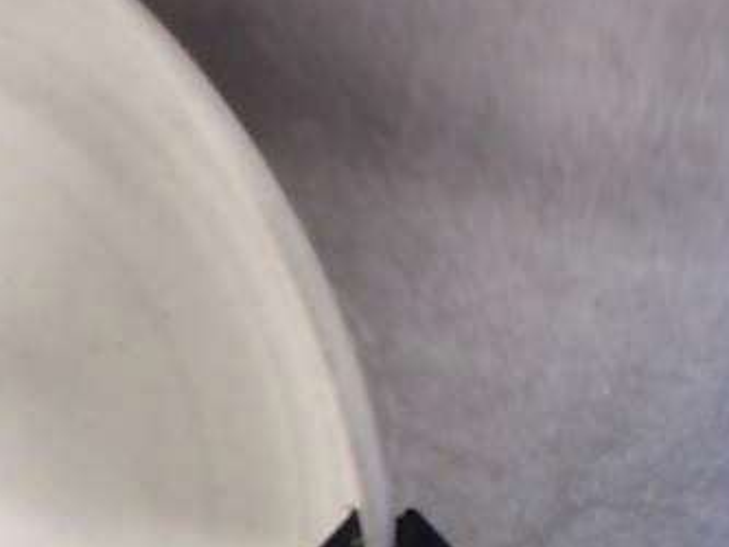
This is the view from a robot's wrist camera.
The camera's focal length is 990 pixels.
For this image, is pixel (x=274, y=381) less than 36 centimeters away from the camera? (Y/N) Y
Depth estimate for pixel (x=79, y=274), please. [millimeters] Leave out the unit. 153
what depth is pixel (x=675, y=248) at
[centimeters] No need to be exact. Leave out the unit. 24
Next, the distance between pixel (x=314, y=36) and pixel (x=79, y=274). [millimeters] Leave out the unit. 129
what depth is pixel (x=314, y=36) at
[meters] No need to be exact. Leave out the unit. 0.26
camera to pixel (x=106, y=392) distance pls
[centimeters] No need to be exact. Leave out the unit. 16
